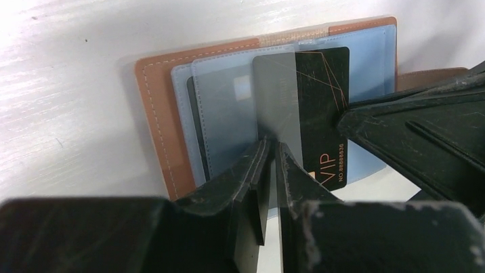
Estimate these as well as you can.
Report the distance the black VIP card at x=301, y=82 lies ahead of the fingertips along the gripper's heading. about 2.5 cm
does the gripper need to shift right to line up with the black VIP card at x=301, y=82
(yes/no) yes
